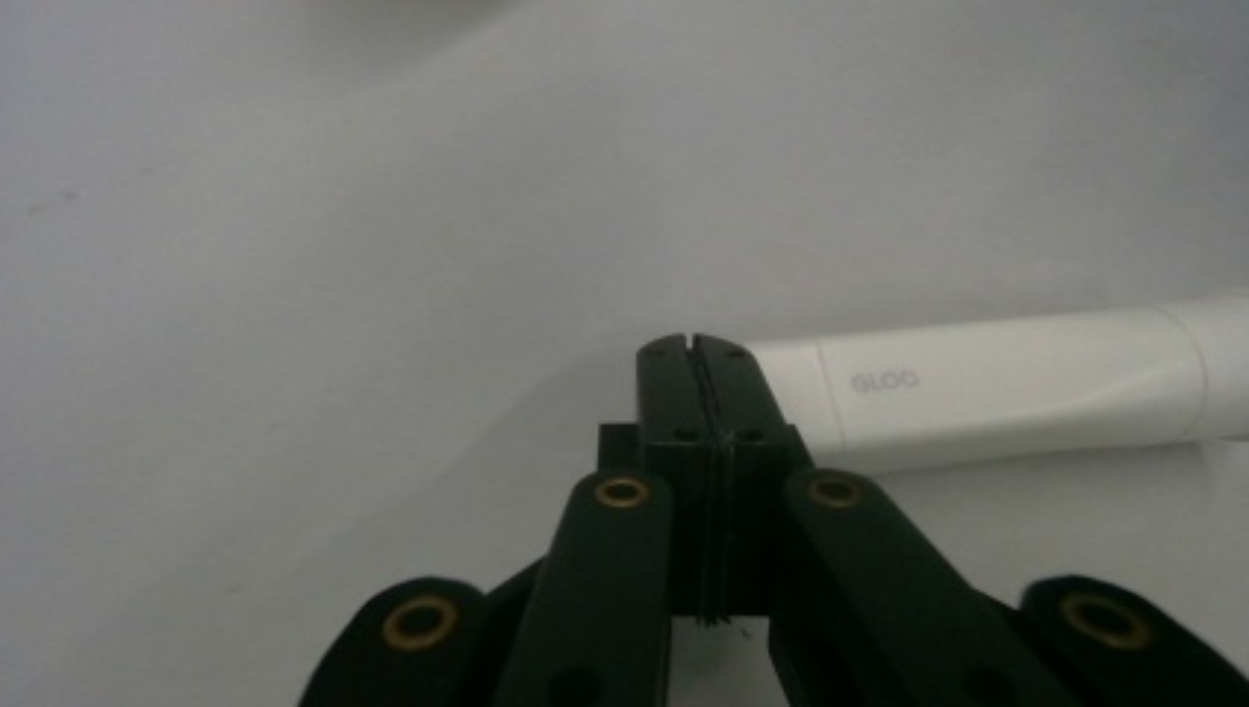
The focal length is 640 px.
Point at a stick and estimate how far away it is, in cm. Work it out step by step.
Location: (1000, 390)
Opposite edges: (998, 321), (1010, 456)
Apparent size = sqrt((1010 - 998)^2 + (456 - 321)^2) = 136 px
True size: about 2.2 cm
Distance = focal length * true size / apparent size = 640 * 2.2 / 136 = 10.4 cm
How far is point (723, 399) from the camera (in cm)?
8.2
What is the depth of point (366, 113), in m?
0.14
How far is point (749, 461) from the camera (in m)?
0.07
